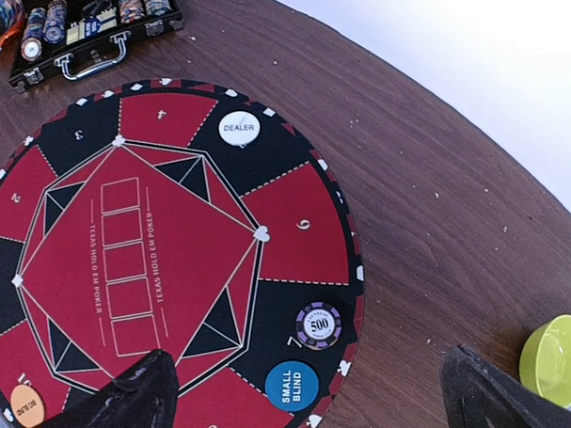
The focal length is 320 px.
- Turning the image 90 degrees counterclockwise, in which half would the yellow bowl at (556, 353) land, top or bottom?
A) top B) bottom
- A
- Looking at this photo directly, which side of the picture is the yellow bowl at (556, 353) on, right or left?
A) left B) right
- B
